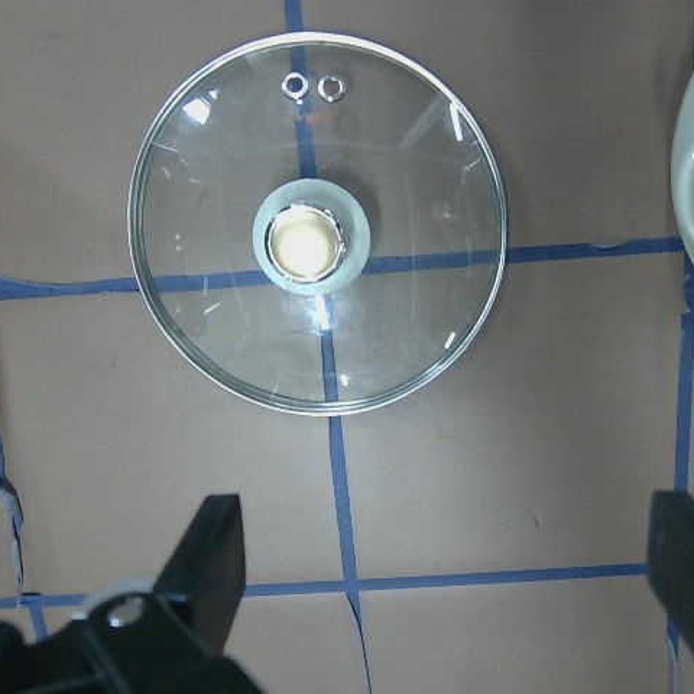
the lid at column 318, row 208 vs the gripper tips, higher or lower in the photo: higher
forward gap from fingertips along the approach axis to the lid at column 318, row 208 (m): 0.229
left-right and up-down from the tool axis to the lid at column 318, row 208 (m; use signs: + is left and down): (0.059, -0.067)
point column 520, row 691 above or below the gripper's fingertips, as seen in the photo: below
